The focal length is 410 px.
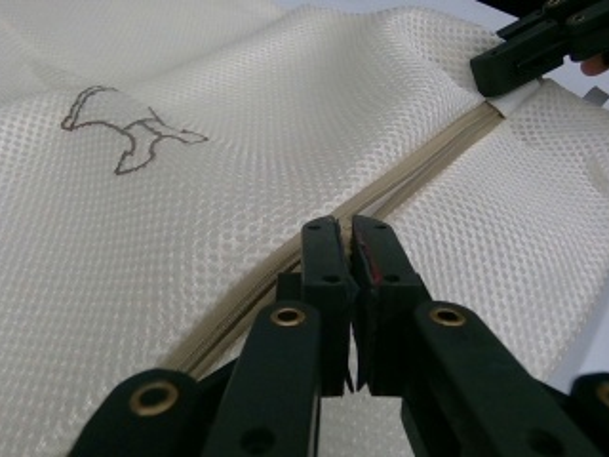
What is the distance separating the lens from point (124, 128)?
0.767 ft

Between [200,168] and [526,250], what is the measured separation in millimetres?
159

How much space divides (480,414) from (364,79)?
206 millimetres

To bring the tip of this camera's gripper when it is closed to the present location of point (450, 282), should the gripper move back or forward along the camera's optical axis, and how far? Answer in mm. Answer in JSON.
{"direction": "forward", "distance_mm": 54}

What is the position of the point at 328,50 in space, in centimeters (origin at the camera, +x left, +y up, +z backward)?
(-1.5, 11.5, -26.6)

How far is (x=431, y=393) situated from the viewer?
68mm

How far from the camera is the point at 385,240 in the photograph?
0.333 feet

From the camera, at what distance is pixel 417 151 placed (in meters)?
0.199

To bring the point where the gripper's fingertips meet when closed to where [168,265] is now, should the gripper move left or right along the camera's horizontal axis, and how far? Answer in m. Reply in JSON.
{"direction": "left", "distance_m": 0.062}

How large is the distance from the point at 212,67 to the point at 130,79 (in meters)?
0.056

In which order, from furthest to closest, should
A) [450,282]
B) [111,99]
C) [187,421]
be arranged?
[111,99]
[450,282]
[187,421]

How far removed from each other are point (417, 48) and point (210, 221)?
15.9 cm

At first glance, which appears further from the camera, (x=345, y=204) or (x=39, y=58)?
(x=39, y=58)

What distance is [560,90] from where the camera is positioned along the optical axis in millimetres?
230

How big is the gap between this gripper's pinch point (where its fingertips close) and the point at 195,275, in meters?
0.059

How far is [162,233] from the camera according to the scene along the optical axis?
175mm

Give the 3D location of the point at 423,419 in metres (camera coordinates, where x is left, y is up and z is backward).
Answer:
(-0.021, -0.033, -0.071)

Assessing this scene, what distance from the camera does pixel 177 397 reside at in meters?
0.060

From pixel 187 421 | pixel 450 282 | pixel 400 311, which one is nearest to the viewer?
pixel 187 421

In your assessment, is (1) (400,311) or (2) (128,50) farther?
(2) (128,50)

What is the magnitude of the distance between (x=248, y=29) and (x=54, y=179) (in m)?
0.205

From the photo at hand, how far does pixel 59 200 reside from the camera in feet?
0.673

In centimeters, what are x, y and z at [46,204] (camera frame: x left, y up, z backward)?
(12.8, 1.2, -20.3)

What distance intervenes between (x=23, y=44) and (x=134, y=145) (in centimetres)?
13.9

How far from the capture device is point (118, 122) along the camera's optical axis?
0.236 metres

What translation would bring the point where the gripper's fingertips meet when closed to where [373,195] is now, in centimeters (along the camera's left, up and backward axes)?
(-2.1, 2.2, -6.6)

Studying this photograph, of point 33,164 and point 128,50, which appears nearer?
point 33,164
